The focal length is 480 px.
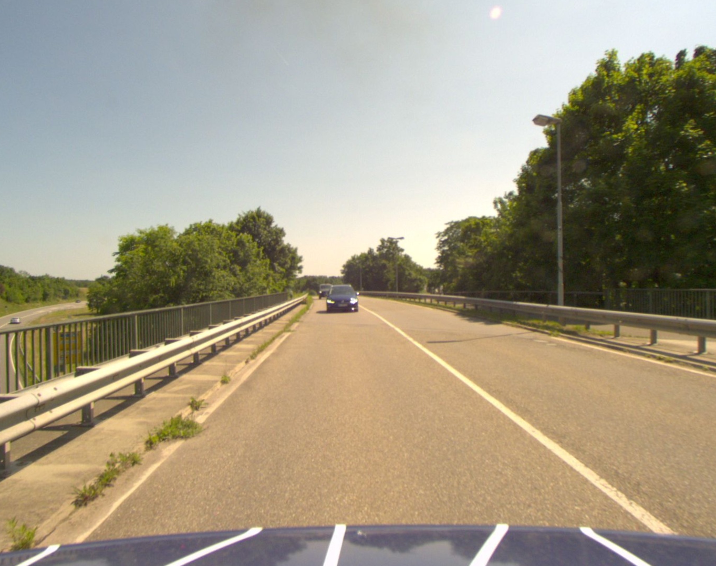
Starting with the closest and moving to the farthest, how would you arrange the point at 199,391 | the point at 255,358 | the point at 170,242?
the point at 199,391
the point at 255,358
the point at 170,242

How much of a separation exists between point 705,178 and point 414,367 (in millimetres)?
14846

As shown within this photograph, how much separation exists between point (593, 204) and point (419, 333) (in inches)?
385

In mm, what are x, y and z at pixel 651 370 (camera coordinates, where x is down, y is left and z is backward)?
(1508, -5052, -8462)

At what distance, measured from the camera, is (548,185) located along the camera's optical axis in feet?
73.0

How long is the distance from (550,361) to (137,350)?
789 centimetres

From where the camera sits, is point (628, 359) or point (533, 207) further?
point (533, 207)

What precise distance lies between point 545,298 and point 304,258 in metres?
46.7

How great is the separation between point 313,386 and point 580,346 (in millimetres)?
6986

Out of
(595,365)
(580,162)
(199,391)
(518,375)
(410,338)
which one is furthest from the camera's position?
(580,162)

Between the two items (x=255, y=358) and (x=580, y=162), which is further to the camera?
(x=580, y=162)

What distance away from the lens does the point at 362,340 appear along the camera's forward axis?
1399cm

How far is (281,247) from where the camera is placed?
42602mm

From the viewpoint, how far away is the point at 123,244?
111 feet

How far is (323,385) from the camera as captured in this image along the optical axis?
786 centimetres

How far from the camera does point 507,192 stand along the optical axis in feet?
124

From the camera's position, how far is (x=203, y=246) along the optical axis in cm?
2886

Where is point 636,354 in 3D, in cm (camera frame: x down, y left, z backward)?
(142, -550, -971)

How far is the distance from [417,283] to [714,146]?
5091 cm

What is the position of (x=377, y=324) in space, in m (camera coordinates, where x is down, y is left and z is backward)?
(1.65, -0.73, -18.88)

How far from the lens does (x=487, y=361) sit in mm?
9640

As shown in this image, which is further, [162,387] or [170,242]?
[170,242]

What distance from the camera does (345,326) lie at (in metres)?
18.6
